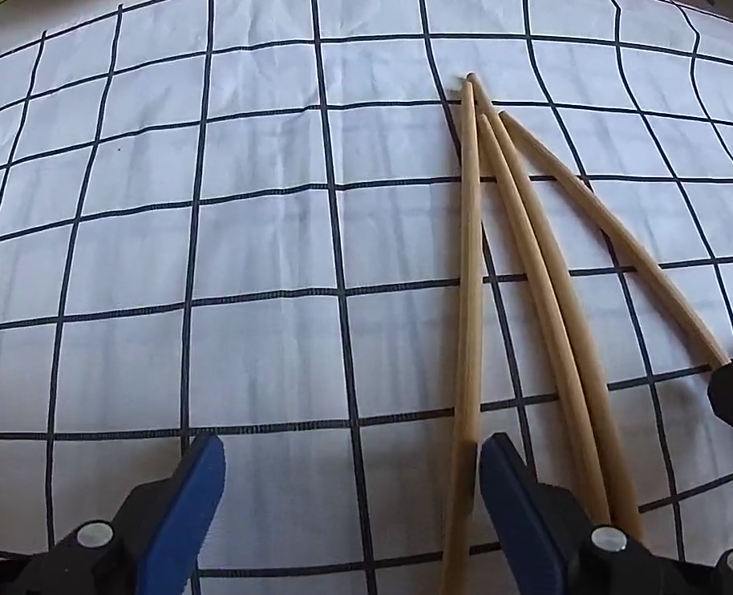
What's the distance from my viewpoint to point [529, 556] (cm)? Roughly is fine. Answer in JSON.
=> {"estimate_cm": 8}
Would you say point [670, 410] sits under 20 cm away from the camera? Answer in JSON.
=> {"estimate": true}
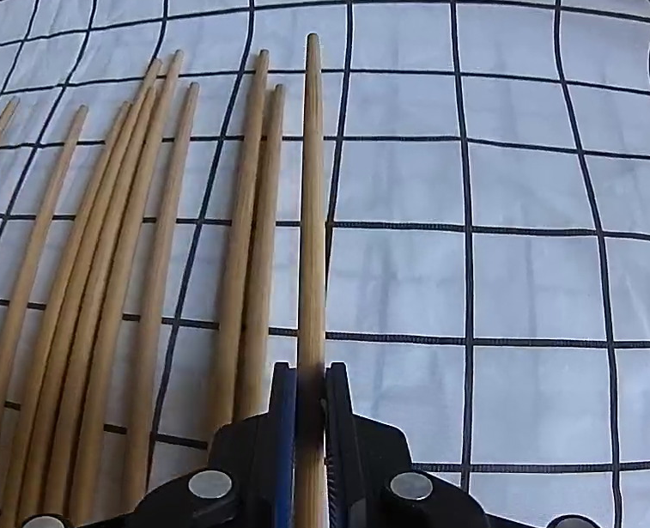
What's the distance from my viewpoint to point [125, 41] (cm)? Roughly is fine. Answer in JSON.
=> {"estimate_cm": 24}
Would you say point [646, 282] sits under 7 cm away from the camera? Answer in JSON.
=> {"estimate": false}
